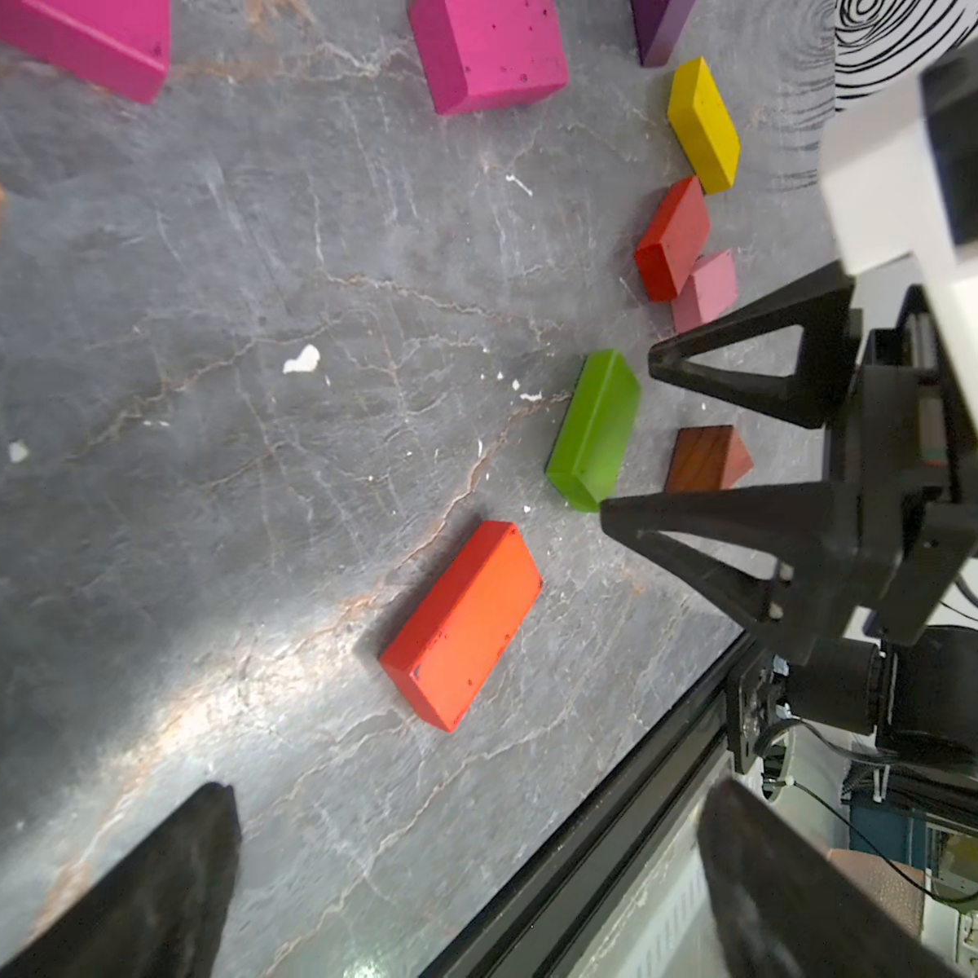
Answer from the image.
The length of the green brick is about 6.5 centimeters.
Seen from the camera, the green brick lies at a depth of 22.0 centimeters.
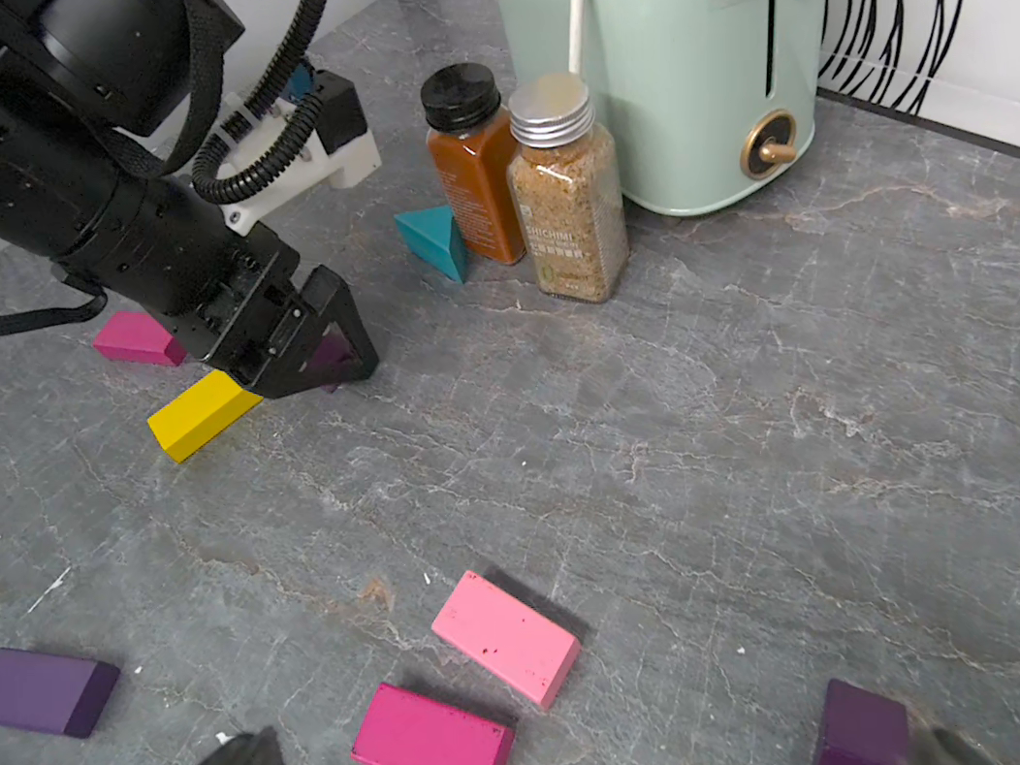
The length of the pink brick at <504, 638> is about 6.3 centimeters.
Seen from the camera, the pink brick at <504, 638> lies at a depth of 28.1 centimeters.
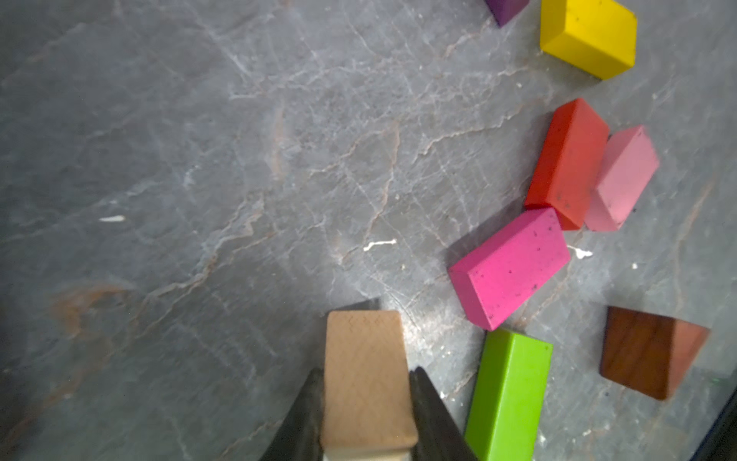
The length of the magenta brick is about 6.3 centimeters.
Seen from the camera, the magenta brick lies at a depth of 11.7 centimeters.
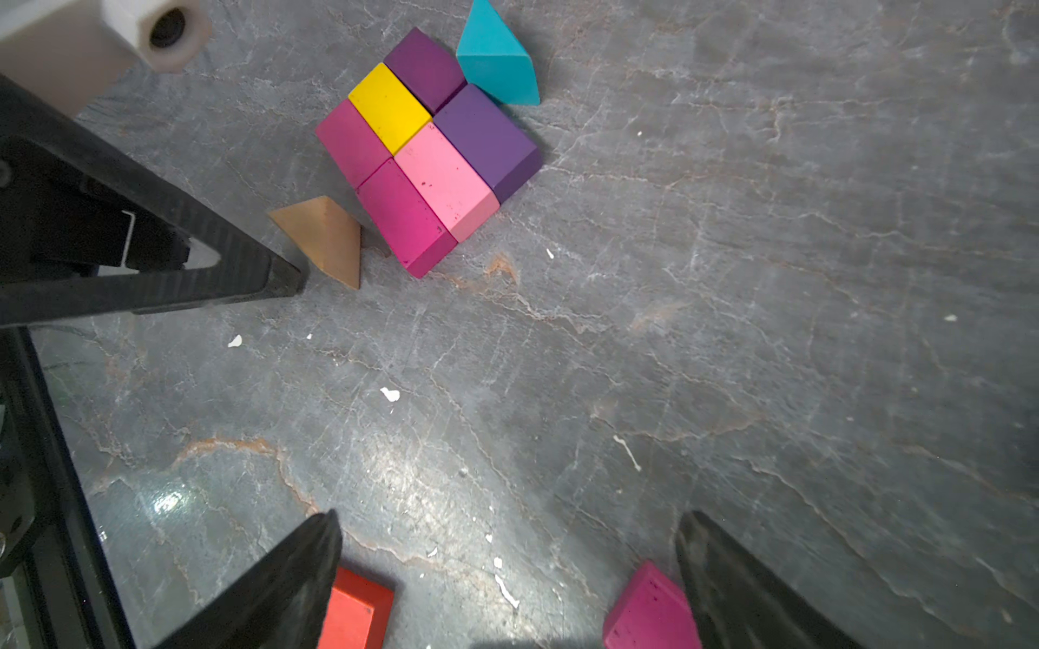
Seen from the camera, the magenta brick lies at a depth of 19.2 centimeters.
